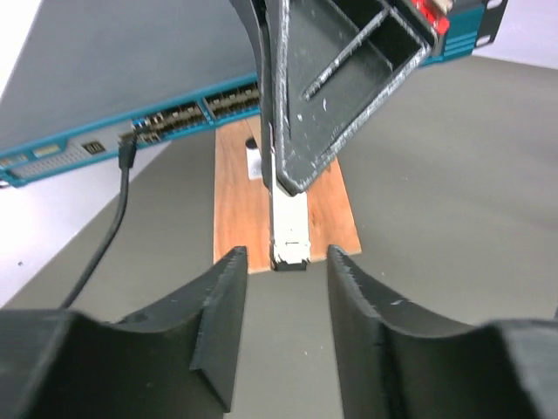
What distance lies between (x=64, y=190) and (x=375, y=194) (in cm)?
52.2

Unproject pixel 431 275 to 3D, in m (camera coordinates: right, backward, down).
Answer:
(0.199, -0.456, 0.088)

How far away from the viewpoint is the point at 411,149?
1.896 feet

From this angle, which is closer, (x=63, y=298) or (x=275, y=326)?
(x=275, y=326)

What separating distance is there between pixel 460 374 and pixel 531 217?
543 millimetres

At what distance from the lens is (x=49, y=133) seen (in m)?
0.295

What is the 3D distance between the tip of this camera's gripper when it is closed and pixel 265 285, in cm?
35.9

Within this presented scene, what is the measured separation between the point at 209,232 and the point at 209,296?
1.605 ft

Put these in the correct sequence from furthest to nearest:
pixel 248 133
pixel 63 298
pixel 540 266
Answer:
pixel 248 133 → pixel 63 298 → pixel 540 266

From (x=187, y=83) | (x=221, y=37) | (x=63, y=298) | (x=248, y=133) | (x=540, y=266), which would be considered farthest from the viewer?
(x=248, y=133)

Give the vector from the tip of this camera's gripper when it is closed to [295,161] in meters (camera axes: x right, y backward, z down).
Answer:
(0.003, 0.020, -0.037)

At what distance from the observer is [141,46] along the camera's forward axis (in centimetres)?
33.1

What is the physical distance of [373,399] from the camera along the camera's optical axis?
6.5cm

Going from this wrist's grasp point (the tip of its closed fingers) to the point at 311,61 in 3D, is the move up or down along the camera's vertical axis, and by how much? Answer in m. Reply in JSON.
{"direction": "up", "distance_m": 0.080}

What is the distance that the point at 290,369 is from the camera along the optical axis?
1.404 feet

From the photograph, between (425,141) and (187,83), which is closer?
(187,83)

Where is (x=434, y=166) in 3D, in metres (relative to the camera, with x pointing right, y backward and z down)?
(0.245, -0.549, -0.071)

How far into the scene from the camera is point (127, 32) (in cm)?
35.1

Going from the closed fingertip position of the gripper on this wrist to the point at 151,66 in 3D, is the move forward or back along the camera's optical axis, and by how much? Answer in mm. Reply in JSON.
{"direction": "forward", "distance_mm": 161}

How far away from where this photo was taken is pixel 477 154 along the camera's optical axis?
54.5 centimetres

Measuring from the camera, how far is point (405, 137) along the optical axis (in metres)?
0.595

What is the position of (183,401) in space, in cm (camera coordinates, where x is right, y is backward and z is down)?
(-2.0, -6.8, 3.8)

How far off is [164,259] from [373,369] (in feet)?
1.763

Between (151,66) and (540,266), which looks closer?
(151,66)

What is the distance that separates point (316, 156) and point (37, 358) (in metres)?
0.112

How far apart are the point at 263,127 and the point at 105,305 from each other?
50.6 cm

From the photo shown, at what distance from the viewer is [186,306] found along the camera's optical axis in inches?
3.22
